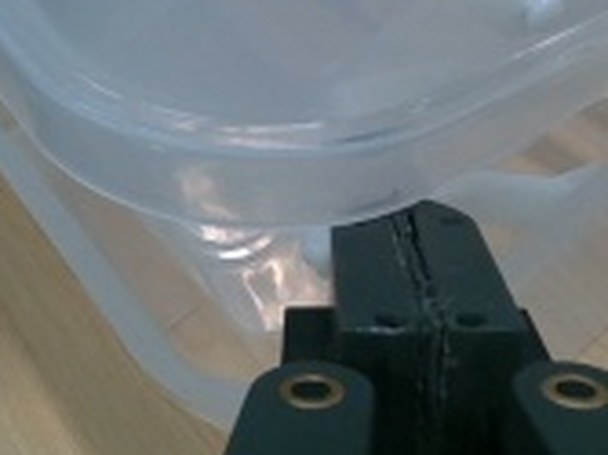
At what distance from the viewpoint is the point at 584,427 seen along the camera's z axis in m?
0.07

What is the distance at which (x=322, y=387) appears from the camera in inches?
3.00

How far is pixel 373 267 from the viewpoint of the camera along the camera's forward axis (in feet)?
0.31

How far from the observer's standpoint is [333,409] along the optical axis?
0.236ft

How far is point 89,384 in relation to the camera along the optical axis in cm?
25.2

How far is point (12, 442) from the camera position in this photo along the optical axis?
244 millimetres

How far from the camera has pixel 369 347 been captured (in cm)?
8.2
